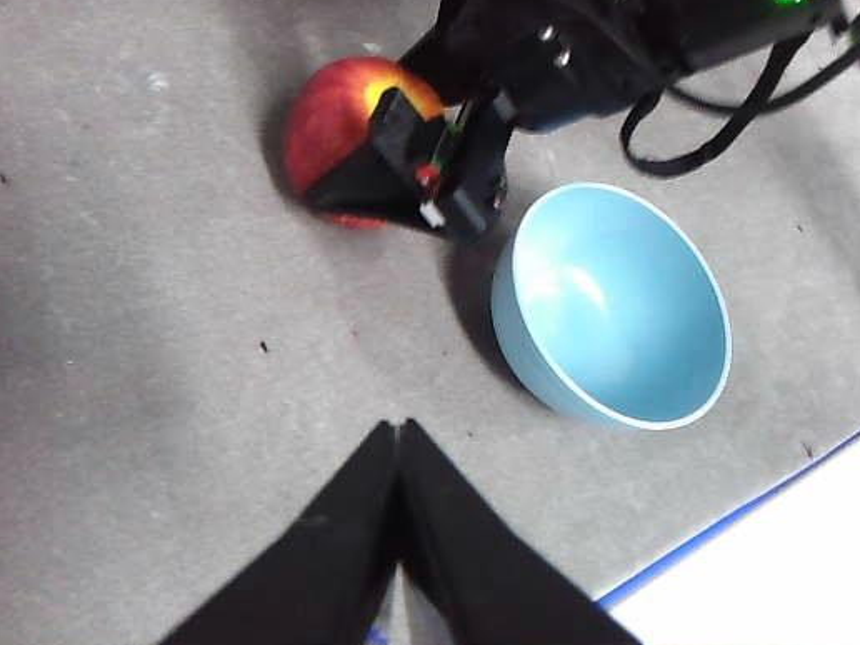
Determine the left-right offset of the blue strip near <622, 590> from the fingertips. I need it in inches. Number only. Positive means left.
-4
To line the hand up with the apple near <337, 102>, how far left or right, and how far up or down? I need it in inches. Number only. Positive means left and up.
+1, +1
How far should you strafe to line up with the bowl near <607, 299>? I need it in inches. Number only. Use signs: + is left.
-4
Approach-axis distance from fingertips to the apple near <337, 102>, please. I need it in inches. Number only.
9
need the TCP aimed at the blue strip near <622, 590>, camera frame up or down?
down
Camera-to-bowl near <607, 299> range? I need it in inches. Number only.
16
After going 4 inches forward, am I still short of the blue strip near <622, 590>?
Yes
